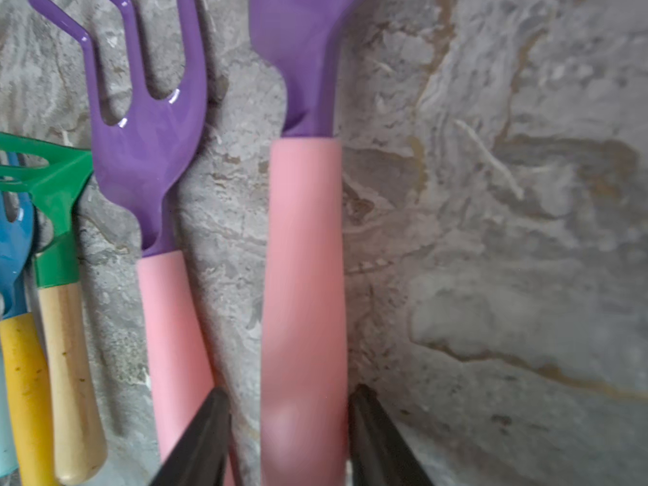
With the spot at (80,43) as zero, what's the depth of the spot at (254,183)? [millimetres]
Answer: Approximately -21 mm
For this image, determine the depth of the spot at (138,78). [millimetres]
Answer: Approximately 123 mm
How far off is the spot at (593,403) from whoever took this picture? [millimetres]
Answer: Approximately 85 mm
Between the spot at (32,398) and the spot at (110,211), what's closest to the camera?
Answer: The spot at (110,211)
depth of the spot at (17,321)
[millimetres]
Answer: Approximately 187 mm
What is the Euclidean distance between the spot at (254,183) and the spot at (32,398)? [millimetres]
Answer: Approximately 200 mm
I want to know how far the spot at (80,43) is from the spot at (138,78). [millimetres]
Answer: Approximately 46 mm
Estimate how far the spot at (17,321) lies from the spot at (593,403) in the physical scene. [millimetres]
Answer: Approximately 275 mm
